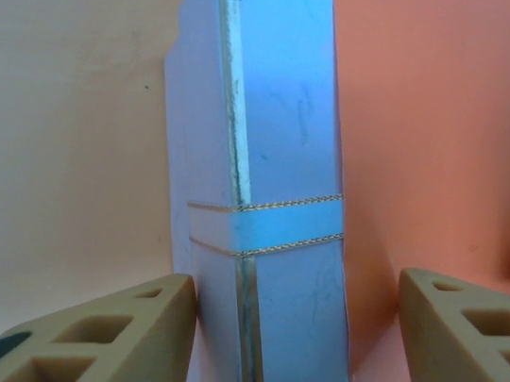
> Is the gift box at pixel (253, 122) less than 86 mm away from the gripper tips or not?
Yep
